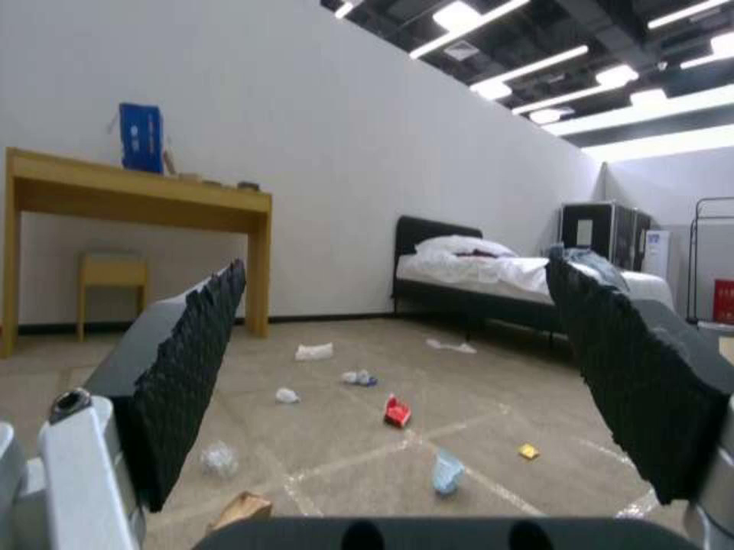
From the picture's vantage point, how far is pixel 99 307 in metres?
2.44

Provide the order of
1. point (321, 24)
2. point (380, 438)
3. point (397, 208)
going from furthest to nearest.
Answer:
point (397, 208) > point (321, 24) > point (380, 438)

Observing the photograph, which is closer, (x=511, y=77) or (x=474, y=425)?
(x=474, y=425)

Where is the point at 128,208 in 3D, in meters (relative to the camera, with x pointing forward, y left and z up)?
(2.395, 1.554, 0.325)

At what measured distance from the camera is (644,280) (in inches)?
115.58

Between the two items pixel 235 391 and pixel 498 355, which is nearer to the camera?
pixel 235 391

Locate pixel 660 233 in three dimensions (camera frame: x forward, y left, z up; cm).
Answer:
(511.7, -403.3, 43.2)

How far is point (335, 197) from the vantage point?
346.6cm

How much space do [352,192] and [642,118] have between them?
21.715 ft

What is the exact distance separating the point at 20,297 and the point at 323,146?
2.26 m

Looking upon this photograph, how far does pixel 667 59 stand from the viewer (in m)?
6.83

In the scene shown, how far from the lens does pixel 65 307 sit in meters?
2.34

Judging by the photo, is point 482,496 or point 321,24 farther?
point 321,24

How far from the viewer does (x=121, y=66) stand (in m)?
2.43

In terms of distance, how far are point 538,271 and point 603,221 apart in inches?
139.64

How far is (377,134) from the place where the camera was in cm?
371.3

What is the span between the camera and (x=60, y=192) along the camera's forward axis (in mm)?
2097

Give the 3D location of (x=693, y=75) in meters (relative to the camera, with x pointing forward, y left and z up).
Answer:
(6.720, -5.872, 2.716)

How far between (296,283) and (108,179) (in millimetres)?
1528

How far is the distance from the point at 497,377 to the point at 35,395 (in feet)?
7.39

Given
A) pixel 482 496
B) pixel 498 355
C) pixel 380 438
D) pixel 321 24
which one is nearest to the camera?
pixel 482 496

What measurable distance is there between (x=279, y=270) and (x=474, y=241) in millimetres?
1957

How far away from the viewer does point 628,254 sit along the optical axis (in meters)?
5.54
